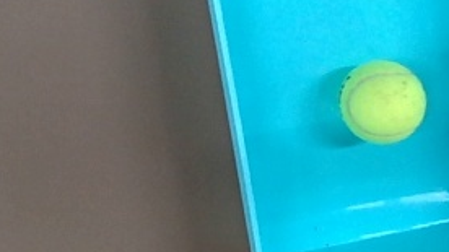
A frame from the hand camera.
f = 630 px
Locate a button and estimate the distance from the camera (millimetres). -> No button in view, so I can't say.
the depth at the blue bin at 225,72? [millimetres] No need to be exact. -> 450 mm
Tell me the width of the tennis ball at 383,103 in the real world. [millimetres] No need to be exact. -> 65 mm
